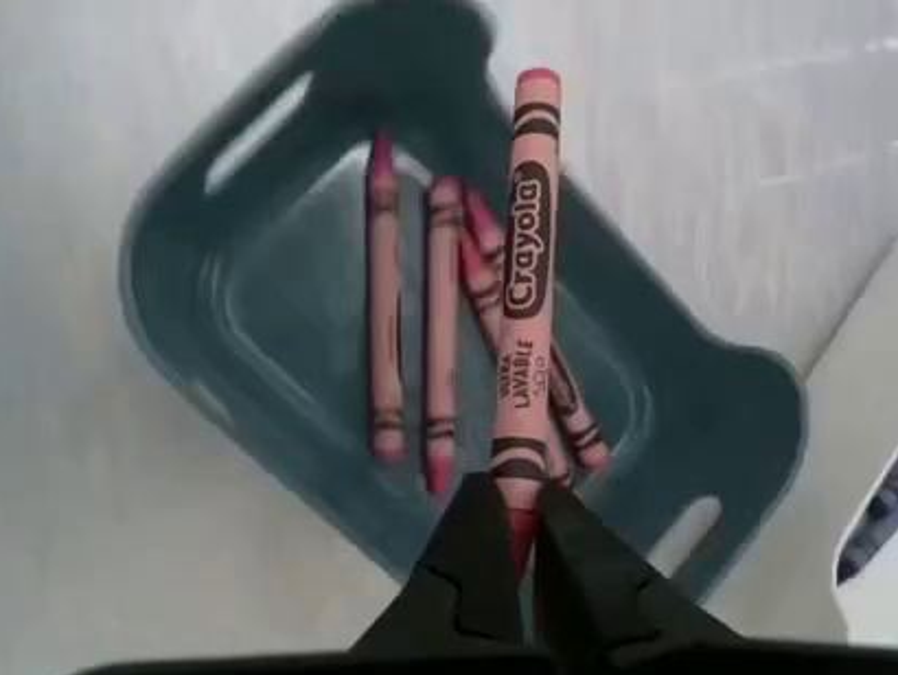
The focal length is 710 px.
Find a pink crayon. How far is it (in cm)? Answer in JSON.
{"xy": [384, 196], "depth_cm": 20.0}
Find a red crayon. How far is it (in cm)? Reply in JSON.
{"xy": [563, 391], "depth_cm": 21.5}
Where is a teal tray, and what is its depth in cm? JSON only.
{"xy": [248, 237], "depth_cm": 19.6}
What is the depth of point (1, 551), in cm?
19.3
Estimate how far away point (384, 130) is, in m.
0.199
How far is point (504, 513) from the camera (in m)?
0.090
